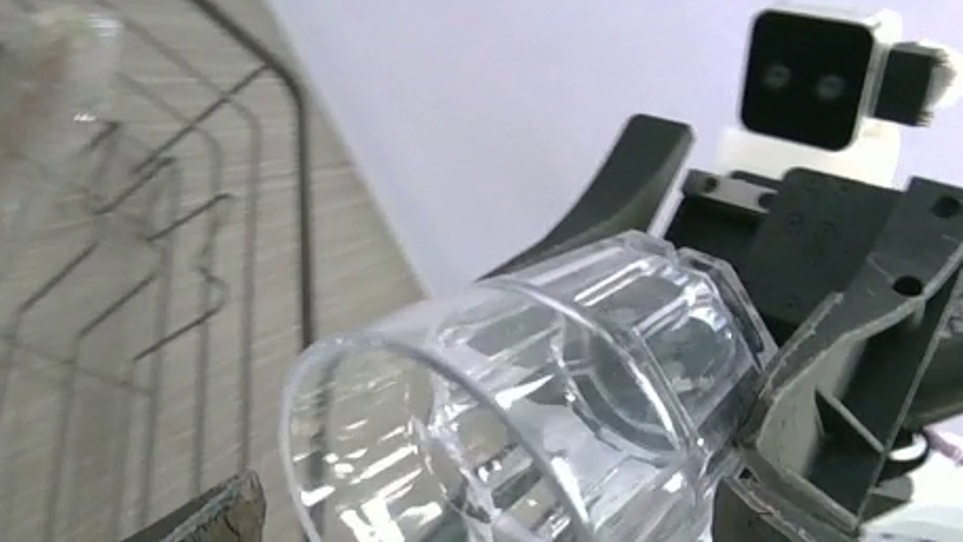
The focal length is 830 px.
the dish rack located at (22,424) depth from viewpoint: 38.0 cm
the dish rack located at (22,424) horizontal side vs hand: Left
